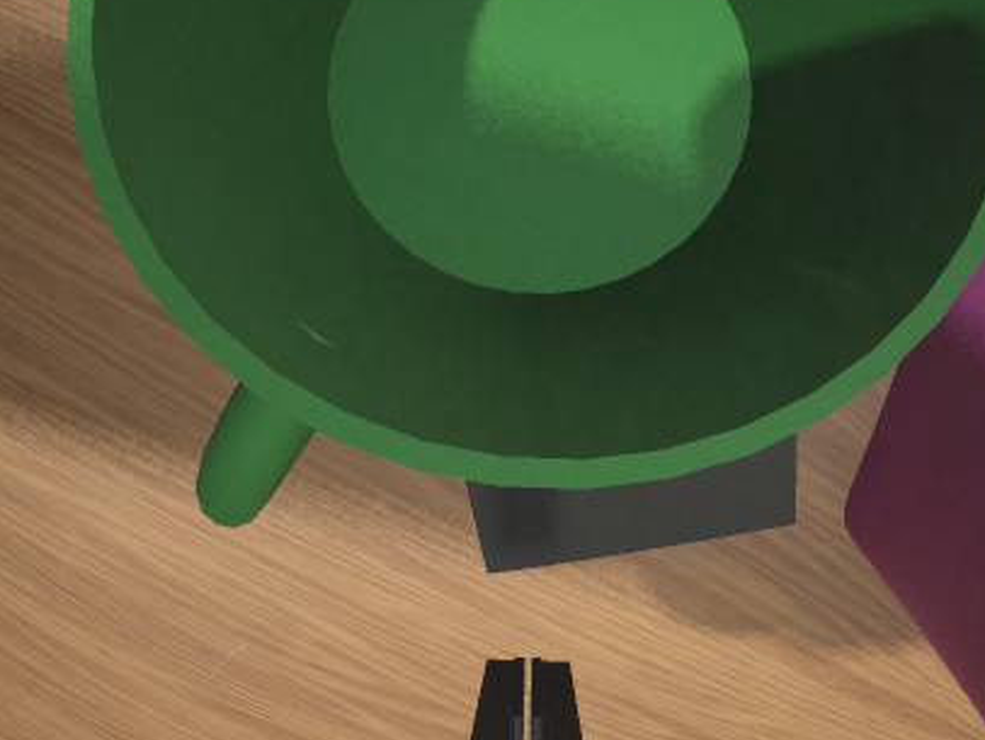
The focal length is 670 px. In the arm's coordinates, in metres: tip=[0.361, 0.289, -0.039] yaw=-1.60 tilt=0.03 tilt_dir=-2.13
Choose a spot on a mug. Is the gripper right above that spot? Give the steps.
Mug: pixel (551, 149)
Where the gripper would land: (524, 514)
Offset right in the picture ≈ 0.004 m
Offset up in the picture ≈ 0.083 m
Picture right, in the arm's axes = (cos(yaw), sin(yaw)) = (cos(-1.60), sin(-1.60)) = (-0.029, -1.000)
Picture up, in the arm's axes = (-sin(yaw), cos(yaw)) = (1.000, -0.029)
Move = offset right × picture right + offset up × picture up = 0.004 × (-0.029, -1.000) + 0.083 × (1.000, -0.029) = (0.083, -0.006) m
New position = tip + move = (0.361, 0.289) + (0.083, -0.006) = (0.444, 0.283) m
Distance to move = √(0.083² + (-0.006)²) = 0.083 m
Lined up (within 0.02 m)? 0.083 ≥ 0.02, so no
